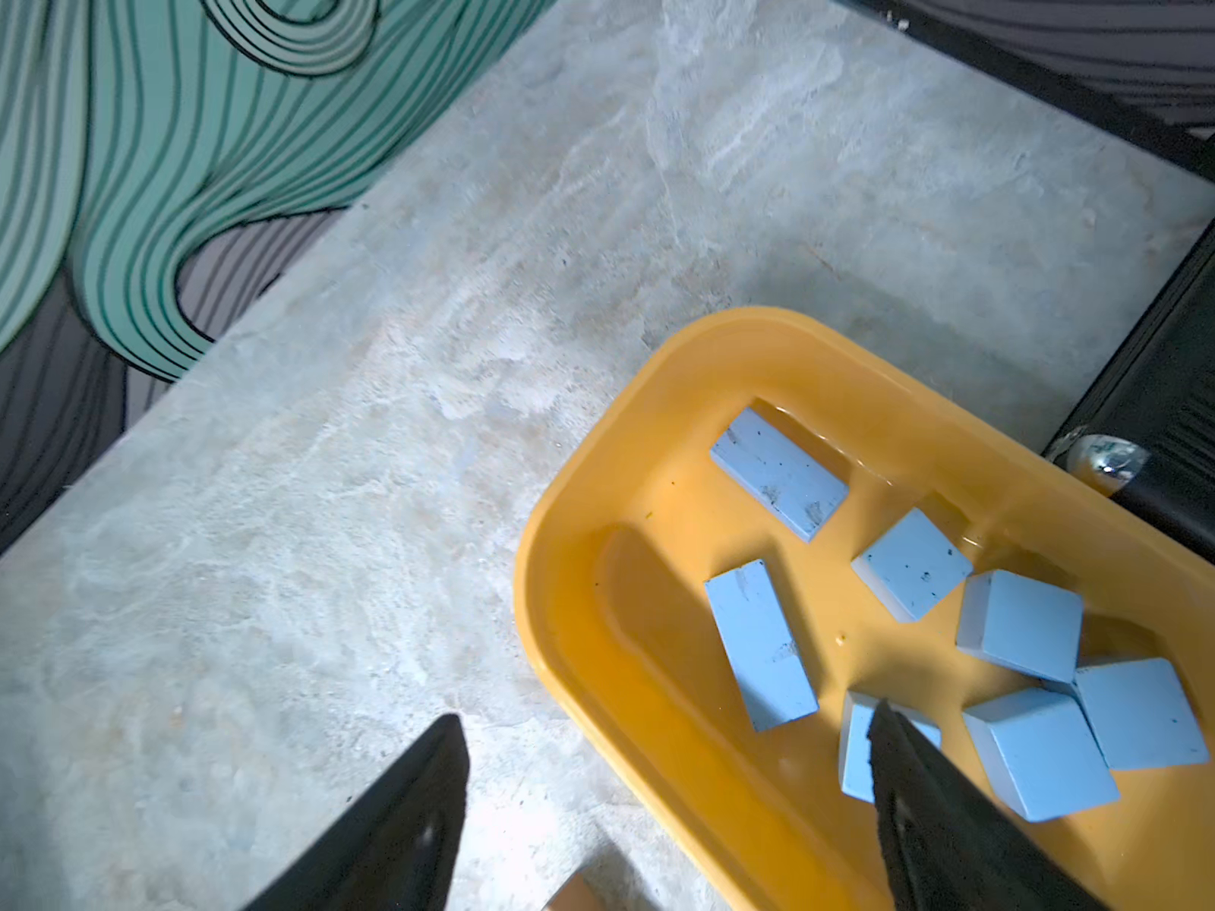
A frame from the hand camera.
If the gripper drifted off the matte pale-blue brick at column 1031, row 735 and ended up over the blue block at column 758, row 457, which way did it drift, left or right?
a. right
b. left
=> b. left
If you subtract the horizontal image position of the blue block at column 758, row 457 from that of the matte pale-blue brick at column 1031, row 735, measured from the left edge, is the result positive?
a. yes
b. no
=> a. yes
